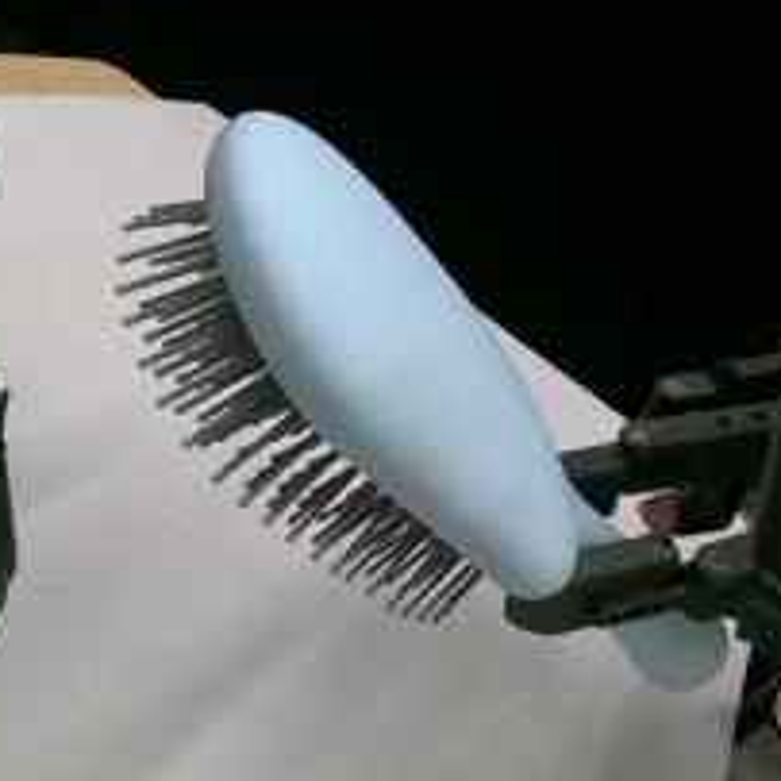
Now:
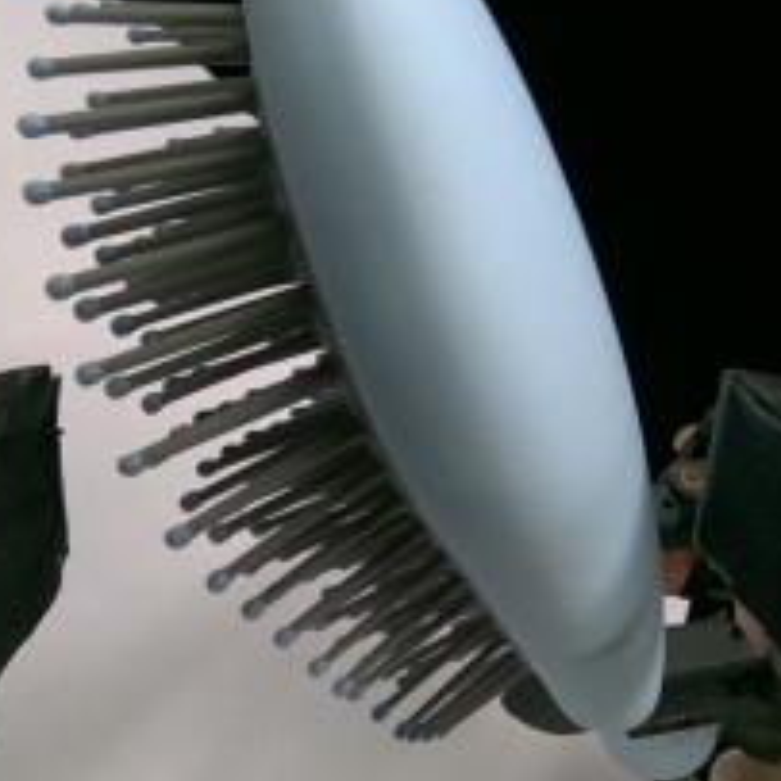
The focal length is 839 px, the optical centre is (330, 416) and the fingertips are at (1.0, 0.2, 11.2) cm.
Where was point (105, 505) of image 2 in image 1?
[206, 512]
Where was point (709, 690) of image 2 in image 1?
[652, 586]
